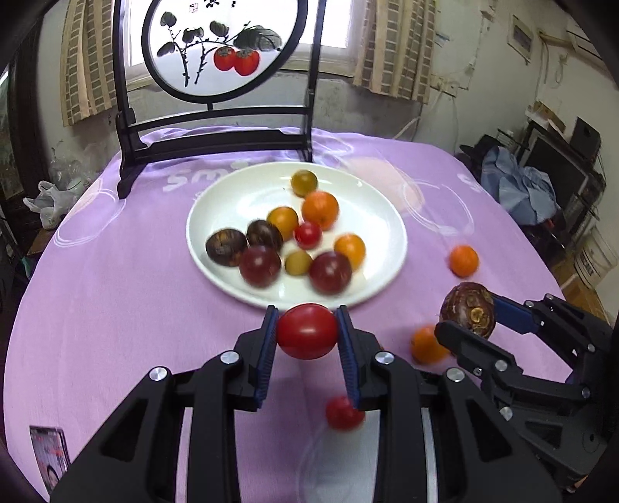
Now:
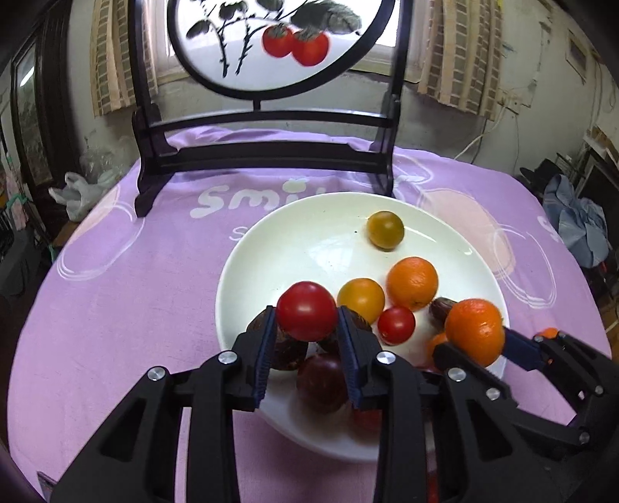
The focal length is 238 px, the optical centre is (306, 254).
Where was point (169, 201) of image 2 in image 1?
[144, 184]
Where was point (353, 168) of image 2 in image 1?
[285, 148]
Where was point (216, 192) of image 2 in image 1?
[180, 174]
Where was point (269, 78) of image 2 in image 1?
[218, 86]
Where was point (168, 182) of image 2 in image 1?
[141, 171]
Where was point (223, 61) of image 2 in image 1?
[185, 74]
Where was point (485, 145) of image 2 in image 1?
[422, 127]
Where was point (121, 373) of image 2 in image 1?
[114, 297]
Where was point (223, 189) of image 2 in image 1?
[186, 171]
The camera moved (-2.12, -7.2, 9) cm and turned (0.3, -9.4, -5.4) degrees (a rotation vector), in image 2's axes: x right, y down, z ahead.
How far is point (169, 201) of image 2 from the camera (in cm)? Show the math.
Match in image 1: (144, 184)
Lens distortion: too large to triangulate
Depth ≈ 29.8 cm
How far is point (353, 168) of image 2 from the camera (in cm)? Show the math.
Match in image 1: (285, 148)
Lens distortion: too large to triangulate
Depth ≈ 30.7 cm
